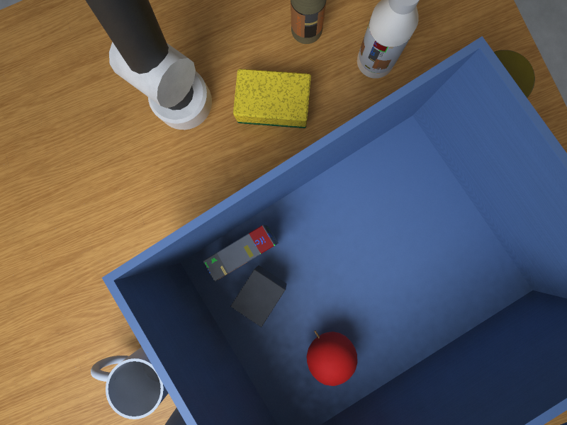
[request] Does the camera see the block at x=259, y=295 from a shorter distance than the surface at x=187, y=338?
[reply] nope
[request] Does the camera see the mug at x=131, y=384 from a shorter distance than the surface at x=104, y=45?
[reply] yep
[request] Does the camera see the box at x=240, y=252 from a shorter distance than the surface at x=411, y=308?
[reply] yep
[request] Does the camera see the surface at x=142, y=262 from a shorter distance than the surface at x=237, y=237?
[reply] yep
[request] Does the camera see the surface at x=396, y=25 from a shorter distance than the sponge at x=271, y=98?
[reply] yep
[request] What's the depth to the surface at x=302, y=312 (inches)? Number only.
[reply] 17.5
